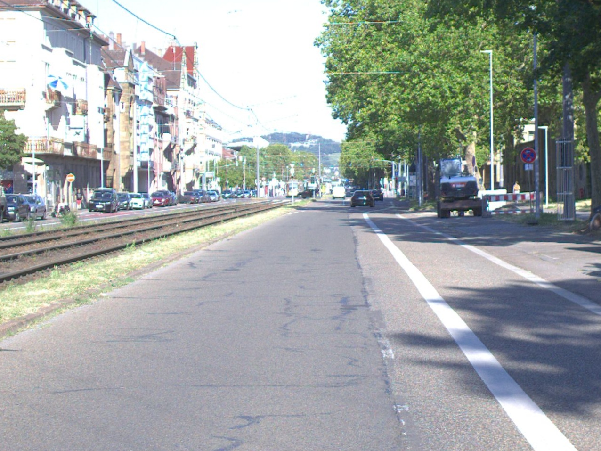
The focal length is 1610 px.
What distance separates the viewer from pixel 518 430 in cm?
1029

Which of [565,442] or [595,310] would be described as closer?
[565,442]

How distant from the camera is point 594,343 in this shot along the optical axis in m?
16.4

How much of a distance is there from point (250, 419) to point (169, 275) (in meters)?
16.4

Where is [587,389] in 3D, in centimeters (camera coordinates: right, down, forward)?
(225, 128, 1263)

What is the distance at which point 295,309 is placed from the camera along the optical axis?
784 inches

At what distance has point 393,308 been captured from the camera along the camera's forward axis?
20239mm

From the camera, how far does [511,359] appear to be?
47.9 feet

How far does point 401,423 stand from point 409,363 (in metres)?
3.48

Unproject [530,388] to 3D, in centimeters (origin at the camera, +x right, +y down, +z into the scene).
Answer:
(179, 126, 1257)

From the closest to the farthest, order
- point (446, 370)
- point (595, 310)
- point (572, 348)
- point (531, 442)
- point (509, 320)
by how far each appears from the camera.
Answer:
1. point (531, 442)
2. point (446, 370)
3. point (572, 348)
4. point (509, 320)
5. point (595, 310)

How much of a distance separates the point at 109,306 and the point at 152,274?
6.19m

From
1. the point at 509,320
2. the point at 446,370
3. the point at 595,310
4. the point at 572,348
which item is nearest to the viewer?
the point at 446,370

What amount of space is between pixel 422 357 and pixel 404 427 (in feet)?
13.6

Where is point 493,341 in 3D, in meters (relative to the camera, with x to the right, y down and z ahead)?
(1.96, 1.17, 16.30)

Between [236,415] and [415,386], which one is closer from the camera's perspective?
[236,415]

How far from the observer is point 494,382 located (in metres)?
12.9

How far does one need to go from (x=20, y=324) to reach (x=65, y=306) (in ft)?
7.89

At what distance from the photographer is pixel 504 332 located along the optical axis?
17.4 metres

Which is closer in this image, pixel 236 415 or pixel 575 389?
pixel 236 415

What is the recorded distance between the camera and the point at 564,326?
18.3 meters

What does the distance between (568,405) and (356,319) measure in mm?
7174

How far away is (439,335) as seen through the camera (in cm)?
1674
